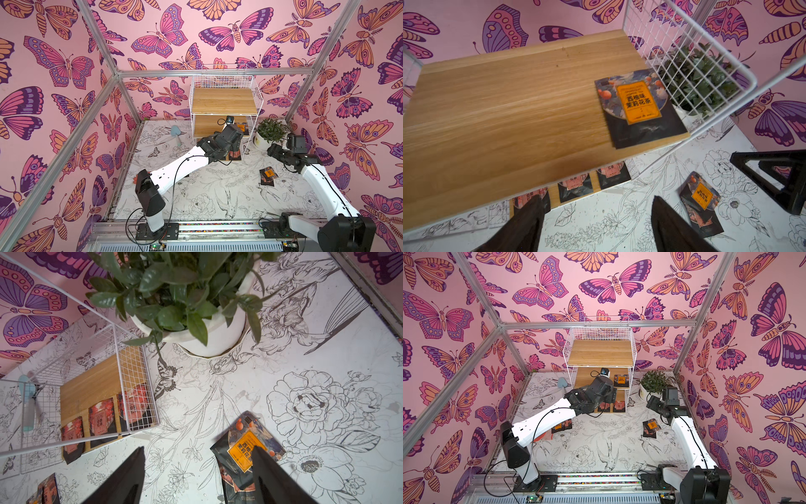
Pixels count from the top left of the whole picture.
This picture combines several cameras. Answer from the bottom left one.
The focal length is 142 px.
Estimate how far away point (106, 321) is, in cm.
40.4
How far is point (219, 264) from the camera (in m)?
0.09
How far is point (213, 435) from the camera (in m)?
0.26
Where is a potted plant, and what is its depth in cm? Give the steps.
Location: (187, 295)
Endpoints: (93, 304), (262, 304)
Size in the image = 262 - 93 = 169 px
True size: about 13.7 cm
Depth = focal length * true size / size in the image = 142 * 13.7 / 169 = 11.5 cm
